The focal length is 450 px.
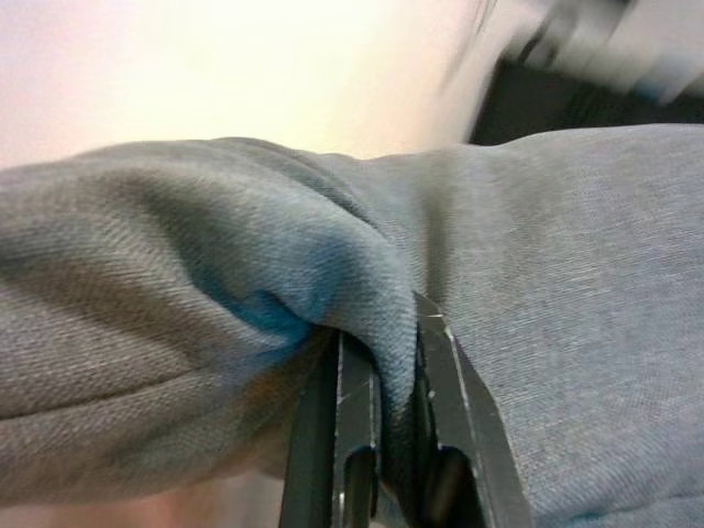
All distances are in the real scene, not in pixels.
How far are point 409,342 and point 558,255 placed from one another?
0.177 ft

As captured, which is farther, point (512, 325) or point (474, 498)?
point (512, 325)

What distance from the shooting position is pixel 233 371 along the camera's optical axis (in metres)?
0.088

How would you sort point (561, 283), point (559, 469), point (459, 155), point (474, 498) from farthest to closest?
point (459, 155) > point (561, 283) > point (559, 469) > point (474, 498)

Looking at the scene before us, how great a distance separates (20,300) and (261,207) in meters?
0.041

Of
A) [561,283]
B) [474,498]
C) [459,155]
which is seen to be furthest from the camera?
[459,155]

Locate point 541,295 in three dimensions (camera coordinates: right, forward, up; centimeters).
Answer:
(4.3, 10.4, -0.7)

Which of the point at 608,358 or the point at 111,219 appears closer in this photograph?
the point at 111,219

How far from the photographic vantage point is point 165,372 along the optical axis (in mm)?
82

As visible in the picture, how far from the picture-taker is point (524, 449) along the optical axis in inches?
3.32

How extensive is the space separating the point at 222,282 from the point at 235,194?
1.6 centimetres

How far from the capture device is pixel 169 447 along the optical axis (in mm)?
88

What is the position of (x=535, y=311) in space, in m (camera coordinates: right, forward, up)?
(0.040, 0.101, -0.011)

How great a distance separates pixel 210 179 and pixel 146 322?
2.7 centimetres

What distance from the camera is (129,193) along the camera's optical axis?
77 millimetres

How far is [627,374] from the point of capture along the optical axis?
3.79 inches

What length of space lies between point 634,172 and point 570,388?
0.240ft

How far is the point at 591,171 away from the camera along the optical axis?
0.130 meters

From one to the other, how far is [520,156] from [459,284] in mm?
64

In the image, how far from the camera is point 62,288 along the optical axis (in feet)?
0.238

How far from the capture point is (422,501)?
0.234ft

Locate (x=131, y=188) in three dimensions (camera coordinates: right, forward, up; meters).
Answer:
(-0.038, 0.077, 0.013)

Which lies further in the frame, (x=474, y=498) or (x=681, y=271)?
(x=681, y=271)
